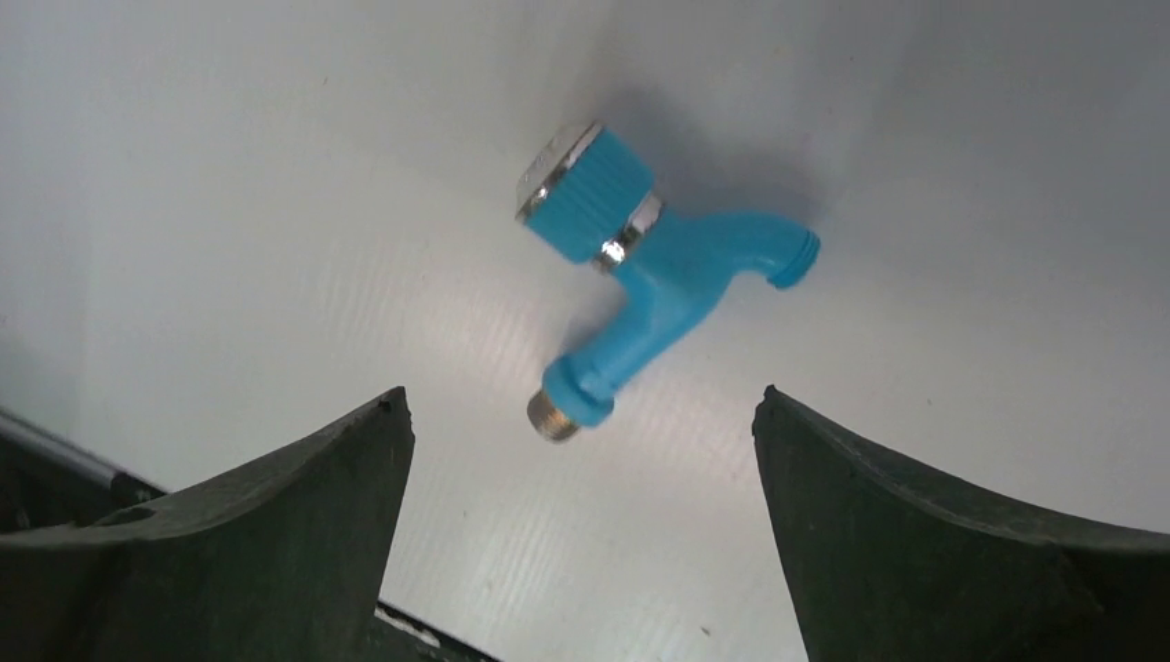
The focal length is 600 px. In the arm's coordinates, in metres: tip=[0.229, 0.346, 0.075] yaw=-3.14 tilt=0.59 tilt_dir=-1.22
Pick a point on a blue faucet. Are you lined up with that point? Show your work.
Blue faucet: pixel (676, 255)
Going straight down, the gripper lands at: (614, 338)
Error right in the image ≈ 0.019 m
Error up in the image ≈ 0.029 m
Image right, in the arm's axes = (cos(yaw), sin(yaw)) = (cos(-3.14), sin(-3.14)) = (-1.000, -0.002)
Image up, in the arm's axes = (-sin(yaw), cos(yaw)) = (0.002, -1.000)
Move = error right · image right + error up · image up = 0.019 · (-1.000, -0.002) + 0.029 · (0.002, -1.000) = (-0.019, -0.029) m
Target = tip + move = (0.229, 0.346) + (-0.019, -0.029) = (0.210, 0.317) m
Length of the move = √((-0.019)² + (-0.029)²) = 0.035 m
Lined up (within 0.02 m)? 0.035 ≥ 0.02, so no
